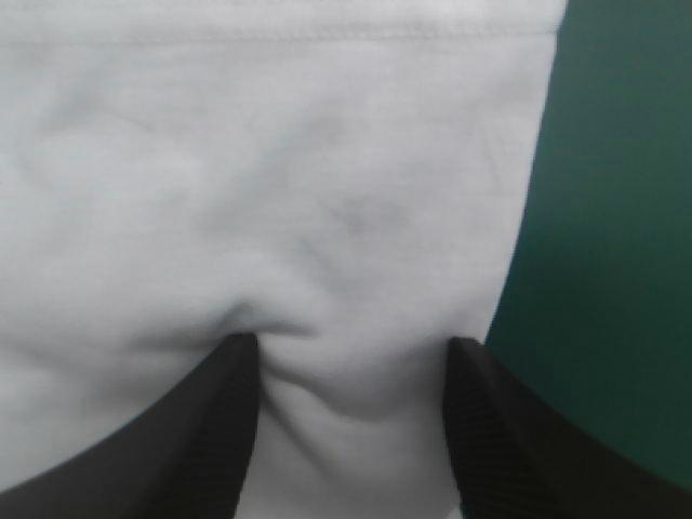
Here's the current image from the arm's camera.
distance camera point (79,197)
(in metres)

0.106 m

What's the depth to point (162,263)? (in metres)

0.109 m

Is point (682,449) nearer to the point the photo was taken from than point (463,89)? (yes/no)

No

